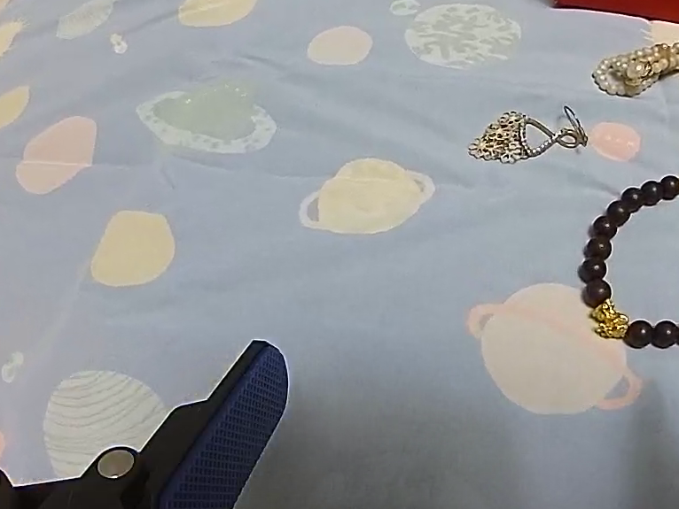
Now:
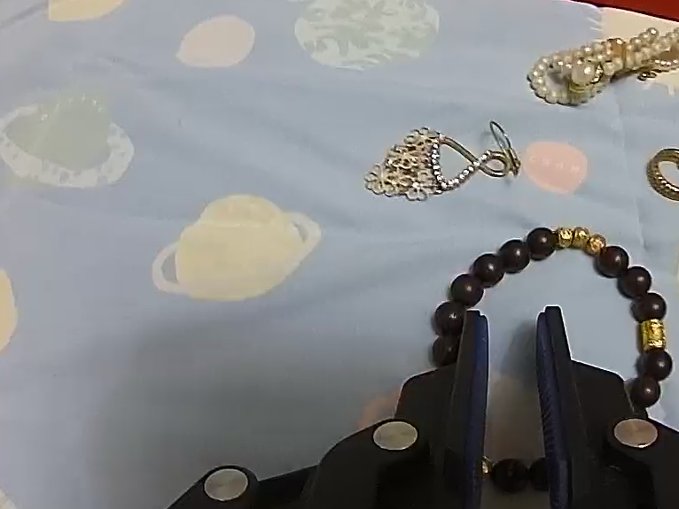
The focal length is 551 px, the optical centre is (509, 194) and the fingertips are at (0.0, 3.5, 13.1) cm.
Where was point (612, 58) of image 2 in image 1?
[659, 59]
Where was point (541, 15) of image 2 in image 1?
[602, 27]
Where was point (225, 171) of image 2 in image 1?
[356, 142]
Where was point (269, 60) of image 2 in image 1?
[385, 61]
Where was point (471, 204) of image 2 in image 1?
[550, 166]
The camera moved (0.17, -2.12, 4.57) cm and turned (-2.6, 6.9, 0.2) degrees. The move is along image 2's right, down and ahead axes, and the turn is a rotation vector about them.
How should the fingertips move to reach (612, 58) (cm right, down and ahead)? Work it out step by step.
Same point in image 1: (659, 59)
Lens distortion: too large to triangulate
Estimated depth ≈ 17.7 cm
Right of the camera ≈ 3.4 cm
Down from the camera ≈ -4.5 cm
From the fingertips = (right, down, depth) − fingertips = (3.4, -4.5, 17.7) − (0.0, 3.5, 13.1) = (3.4, -8.0, 4.6) cm
Would the fingertips close on that exact spot? no
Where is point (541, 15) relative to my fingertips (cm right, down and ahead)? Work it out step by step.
Same point in image 1: (602, 27)
Lens distortion: too large to triangulate
Estimated depth ≈ 19.9 cm
Right of the camera ≈ 1.2 cm
Down from the camera ≈ -6.7 cm
From the fingertips = (right, down, depth) − fingertips = (1.2, -6.7, 19.9) − (0.0, 3.5, 13.1) = (1.2, -10.2, 6.8) cm
Would the fingertips close on that exact spot? no
